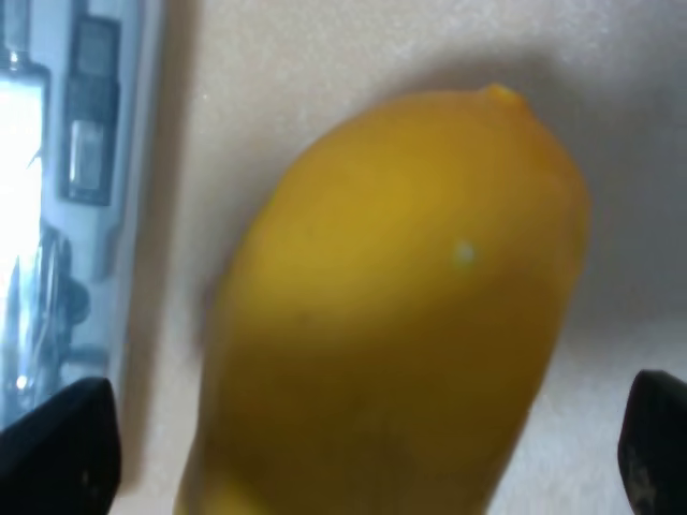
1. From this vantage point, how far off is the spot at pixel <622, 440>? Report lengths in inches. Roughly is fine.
5 in
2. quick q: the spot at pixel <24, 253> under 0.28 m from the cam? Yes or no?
yes
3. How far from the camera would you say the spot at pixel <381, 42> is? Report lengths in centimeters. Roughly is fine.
13 cm
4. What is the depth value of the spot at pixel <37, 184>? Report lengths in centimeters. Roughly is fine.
12 cm
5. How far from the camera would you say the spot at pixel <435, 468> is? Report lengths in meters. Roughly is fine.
0.10 m
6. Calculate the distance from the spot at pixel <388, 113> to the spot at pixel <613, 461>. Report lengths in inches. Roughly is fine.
5 in
